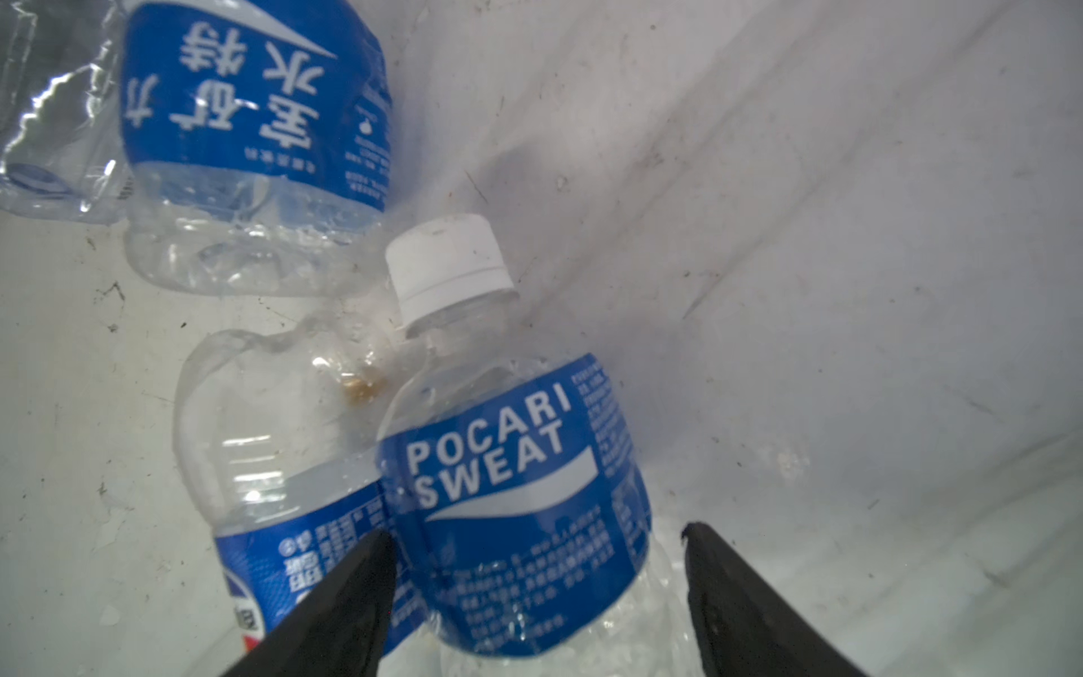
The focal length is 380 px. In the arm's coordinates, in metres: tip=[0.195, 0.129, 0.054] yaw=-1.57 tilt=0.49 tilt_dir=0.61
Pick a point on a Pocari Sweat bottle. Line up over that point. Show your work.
Pocari Sweat bottle: pixel (257, 100)
Spot straight below the gripper: (531, 545)
Error right in the picture ≈ -0.059 m
Error up in the picture ≈ 0.099 m
Picture right, in the arm's axes = (cos(yaw), sin(yaw)) = (cos(-1.57), sin(-1.57)) = (0.001, -1.000)
Picture up, in the arm's axes = (-sin(yaw), cos(yaw)) = (1.000, 0.001)
Move = error right × picture right + error up × picture up = -0.059 × (0.001, -1.000) + 0.099 × (1.000, 0.001) = (0.099, 0.059) m
Target = tip + move = (0.195, 0.129) + (0.099, 0.059) = (0.294, 0.188) m
Distance to move = √(0.099² + 0.059²) = 0.115 m
Lined up already (within 0.02 m)? 0.115 ≥ 0.02, so no
